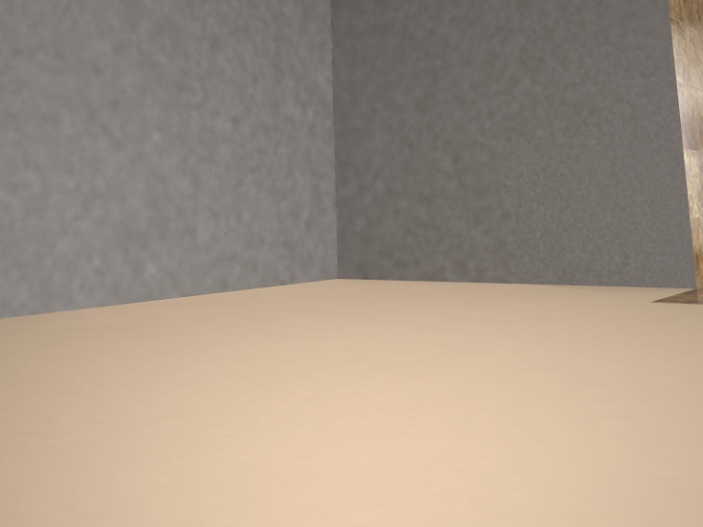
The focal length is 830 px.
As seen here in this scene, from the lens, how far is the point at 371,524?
1.21m

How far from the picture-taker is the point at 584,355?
8.12 feet

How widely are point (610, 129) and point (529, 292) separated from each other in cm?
102

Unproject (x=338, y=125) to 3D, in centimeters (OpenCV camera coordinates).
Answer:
(-9, -95, 573)

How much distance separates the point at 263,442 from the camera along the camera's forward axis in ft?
5.37

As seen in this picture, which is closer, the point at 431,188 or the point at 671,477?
the point at 671,477

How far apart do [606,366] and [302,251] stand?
3.37m

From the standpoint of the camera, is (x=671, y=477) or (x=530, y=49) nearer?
(x=671, y=477)

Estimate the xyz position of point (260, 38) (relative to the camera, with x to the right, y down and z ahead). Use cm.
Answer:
(-58, -142, 514)

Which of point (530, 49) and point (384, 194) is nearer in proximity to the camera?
point (530, 49)

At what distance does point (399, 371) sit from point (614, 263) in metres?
2.67

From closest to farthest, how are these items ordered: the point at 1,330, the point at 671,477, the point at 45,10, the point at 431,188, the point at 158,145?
1. the point at 671,477
2. the point at 1,330
3. the point at 45,10
4. the point at 158,145
5. the point at 431,188

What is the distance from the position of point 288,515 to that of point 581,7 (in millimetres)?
4054

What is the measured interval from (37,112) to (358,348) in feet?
7.16

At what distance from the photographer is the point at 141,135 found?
174 inches

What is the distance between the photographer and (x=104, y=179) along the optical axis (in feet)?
14.0

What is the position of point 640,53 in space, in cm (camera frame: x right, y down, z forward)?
(158, -113, 443)

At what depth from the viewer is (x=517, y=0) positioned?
190 inches

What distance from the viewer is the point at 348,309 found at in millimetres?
3880

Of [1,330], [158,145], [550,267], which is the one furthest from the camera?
[550,267]

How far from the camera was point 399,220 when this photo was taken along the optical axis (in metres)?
5.46

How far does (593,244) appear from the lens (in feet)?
15.4

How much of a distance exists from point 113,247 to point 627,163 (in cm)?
277
